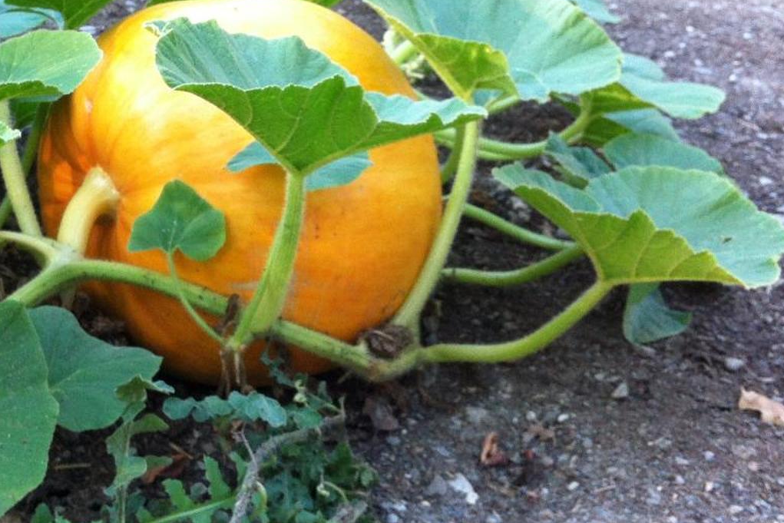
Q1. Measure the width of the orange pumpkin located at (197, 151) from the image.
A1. 0.4 meters

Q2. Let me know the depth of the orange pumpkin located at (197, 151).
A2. 1.6 meters

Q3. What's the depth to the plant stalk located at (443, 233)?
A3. 1.6 meters

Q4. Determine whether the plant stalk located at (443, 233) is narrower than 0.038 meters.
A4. yes

